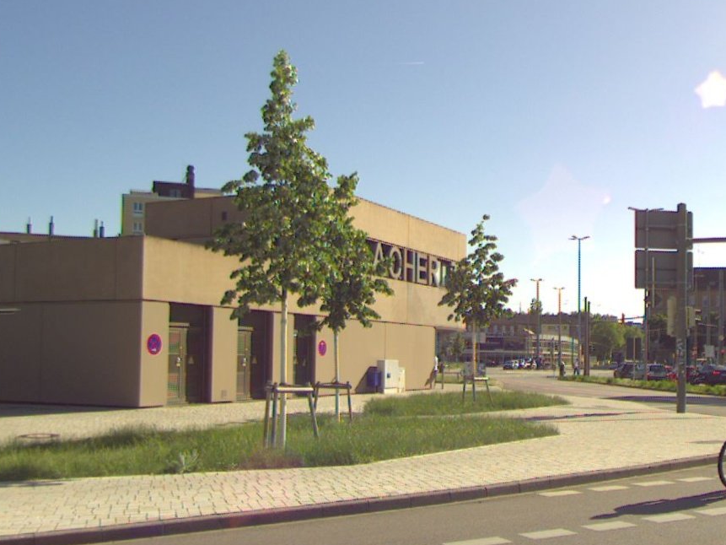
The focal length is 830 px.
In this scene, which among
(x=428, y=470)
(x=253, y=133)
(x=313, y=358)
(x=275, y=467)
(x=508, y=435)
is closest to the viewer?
(x=428, y=470)

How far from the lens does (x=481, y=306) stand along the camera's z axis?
25618mm

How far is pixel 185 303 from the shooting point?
25.3 metres

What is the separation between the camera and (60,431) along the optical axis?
16.5 meters

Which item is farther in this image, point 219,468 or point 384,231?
point 384,231

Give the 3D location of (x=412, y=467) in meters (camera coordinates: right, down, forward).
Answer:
(0.61, 2.28, 9.98)

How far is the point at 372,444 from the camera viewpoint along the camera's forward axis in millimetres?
12223

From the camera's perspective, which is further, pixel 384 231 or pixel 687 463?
pixel 384 231

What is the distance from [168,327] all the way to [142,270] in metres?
2.13

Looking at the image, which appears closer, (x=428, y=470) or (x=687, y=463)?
(x=428, y=470)

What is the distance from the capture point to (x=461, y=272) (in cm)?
2579

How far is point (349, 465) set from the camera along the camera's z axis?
1039 centimetres

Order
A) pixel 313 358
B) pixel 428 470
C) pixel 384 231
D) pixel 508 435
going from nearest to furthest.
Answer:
pixel 428 470, pixel 508 435, pixel 313 358, pixel 384 231

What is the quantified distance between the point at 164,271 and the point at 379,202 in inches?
504

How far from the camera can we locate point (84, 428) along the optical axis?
17242 millimetres

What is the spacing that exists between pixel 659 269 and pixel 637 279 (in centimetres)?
78

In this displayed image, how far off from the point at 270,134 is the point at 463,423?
19.7ft

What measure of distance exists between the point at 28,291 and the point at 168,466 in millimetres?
16678

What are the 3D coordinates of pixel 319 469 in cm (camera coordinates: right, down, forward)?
(-52, 229, 1005)

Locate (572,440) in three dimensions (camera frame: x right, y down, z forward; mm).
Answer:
(3451, 2653, 13256)

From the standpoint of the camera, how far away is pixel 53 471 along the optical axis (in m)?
10.6

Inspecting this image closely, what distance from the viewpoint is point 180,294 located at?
24.8 metres

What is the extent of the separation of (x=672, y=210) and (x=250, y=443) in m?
18.0
